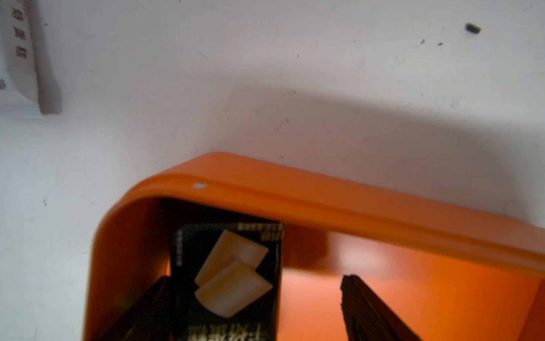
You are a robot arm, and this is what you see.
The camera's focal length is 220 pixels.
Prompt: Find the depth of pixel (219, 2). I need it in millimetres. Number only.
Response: 96

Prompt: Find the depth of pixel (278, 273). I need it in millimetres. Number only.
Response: 89

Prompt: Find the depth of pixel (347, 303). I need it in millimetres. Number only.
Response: 95

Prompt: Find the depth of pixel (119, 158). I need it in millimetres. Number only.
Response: 109

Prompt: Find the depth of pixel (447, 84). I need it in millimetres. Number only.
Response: 102

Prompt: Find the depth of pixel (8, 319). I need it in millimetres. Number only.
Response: 127

